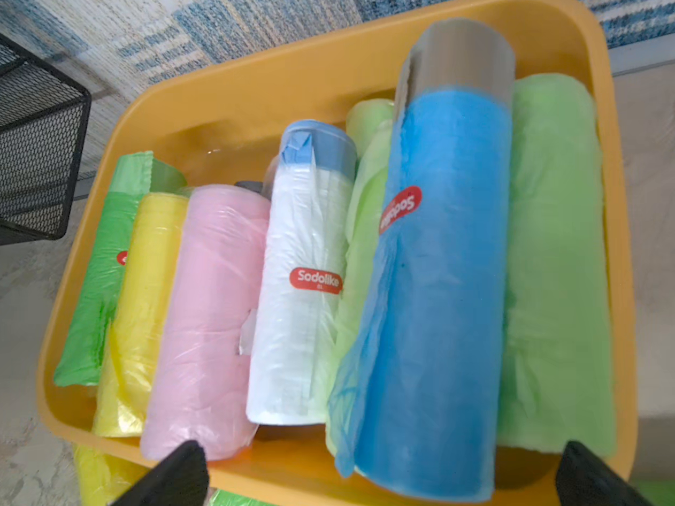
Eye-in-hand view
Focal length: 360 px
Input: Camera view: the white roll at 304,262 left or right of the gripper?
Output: left
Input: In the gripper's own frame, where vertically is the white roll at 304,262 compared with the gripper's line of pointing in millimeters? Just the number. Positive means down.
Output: -10
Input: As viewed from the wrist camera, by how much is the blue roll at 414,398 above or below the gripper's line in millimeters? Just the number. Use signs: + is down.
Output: -8
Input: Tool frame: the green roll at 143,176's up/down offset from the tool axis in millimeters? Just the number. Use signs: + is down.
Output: -30
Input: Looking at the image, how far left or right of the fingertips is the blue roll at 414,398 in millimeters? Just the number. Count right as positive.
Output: 9
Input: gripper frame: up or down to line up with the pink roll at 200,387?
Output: down
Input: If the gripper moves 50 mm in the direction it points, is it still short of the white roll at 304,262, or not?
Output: Yes
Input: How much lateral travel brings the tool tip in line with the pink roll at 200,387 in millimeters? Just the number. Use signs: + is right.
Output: -90
